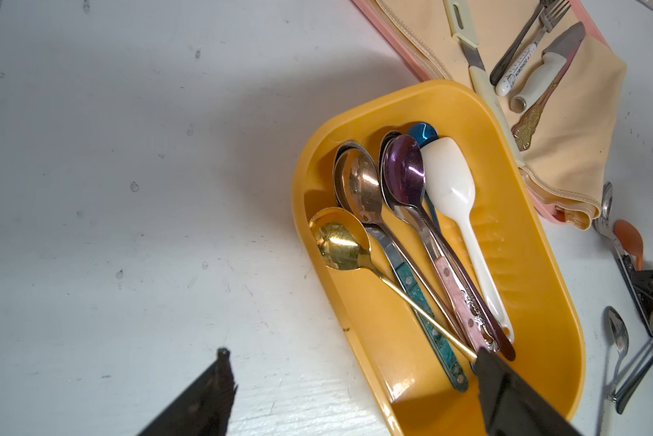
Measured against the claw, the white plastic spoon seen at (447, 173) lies right.
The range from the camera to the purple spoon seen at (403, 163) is 8.3 in.
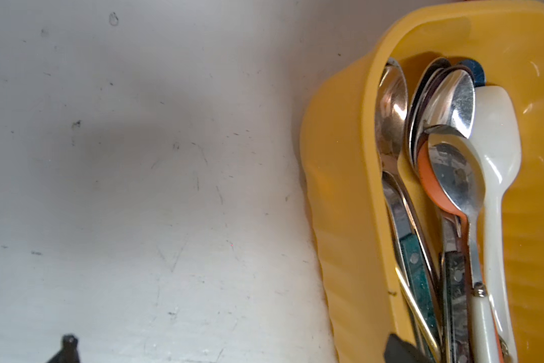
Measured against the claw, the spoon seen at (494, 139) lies right.
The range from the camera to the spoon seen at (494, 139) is 8.2 in.
